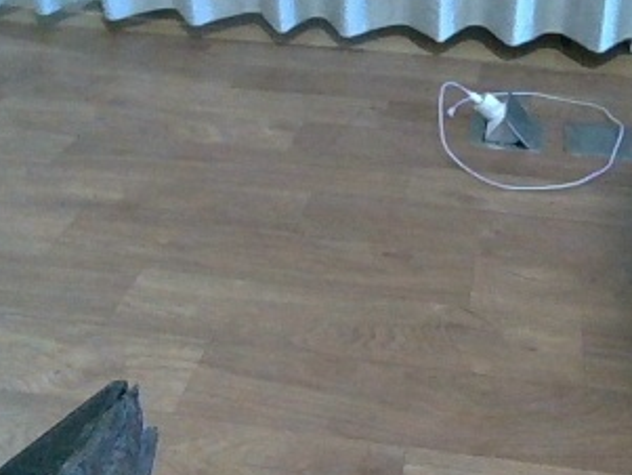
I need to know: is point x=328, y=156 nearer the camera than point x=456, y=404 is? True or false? False
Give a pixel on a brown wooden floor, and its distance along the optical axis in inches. x=259, y=364, 36.7 inches
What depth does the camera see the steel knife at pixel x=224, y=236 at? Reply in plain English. This image doesn't seem to have a steel knife in it.
